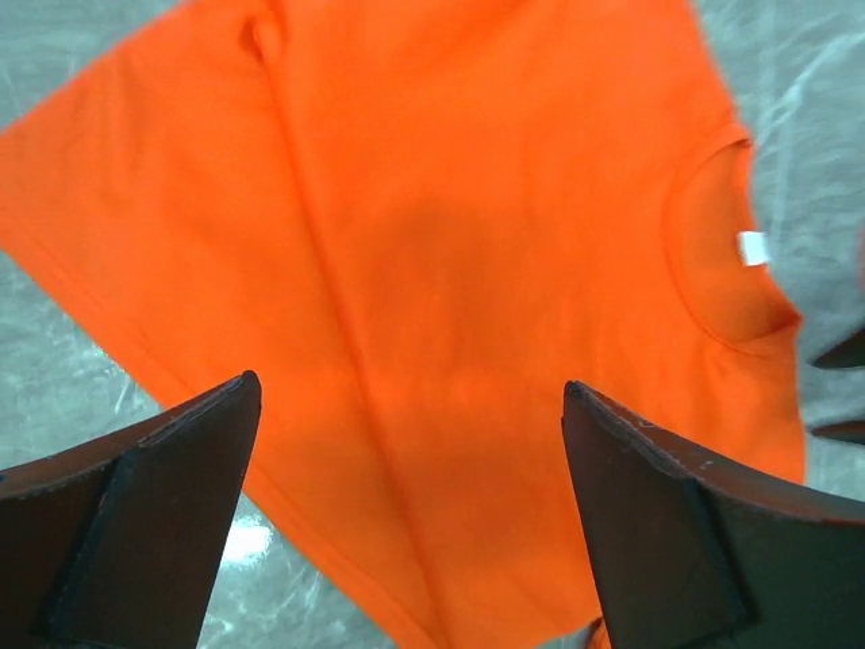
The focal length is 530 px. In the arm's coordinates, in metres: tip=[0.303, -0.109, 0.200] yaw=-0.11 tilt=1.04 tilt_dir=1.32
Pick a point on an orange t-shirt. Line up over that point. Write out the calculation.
Orange t-shirt: at (446, 257)
Where the gripper would land: (351, 396)
Offset right in the picture ≈ 0.058 m
Offset up in the picture ≈ 0.092 m
Picture right, in the arm's axes = (cos(yaw), sin(yaw)) = (cos(-0.11), sin(-0.11)) = (0.994, -0.110)
Picture up, in the arm's axes = (-sin(yaw), cos(yaw)) = (0.110, 0.994)
Move = offset right × picture right + offset up × picture up = 0.058 × (0.994, -0.110) + 0.092 × (0.110, 0.994) = (0.068, 0.085) m
Goal = tip + move = (0.303, -0.109) + (0.068, 0.085) = (0.371, -0.024) m
Distance to move = √(0.068² + 0.085²) = 0.109 m
Lined up before moving (within 0.02 m)? 0.109 ≥ 0.02, so no
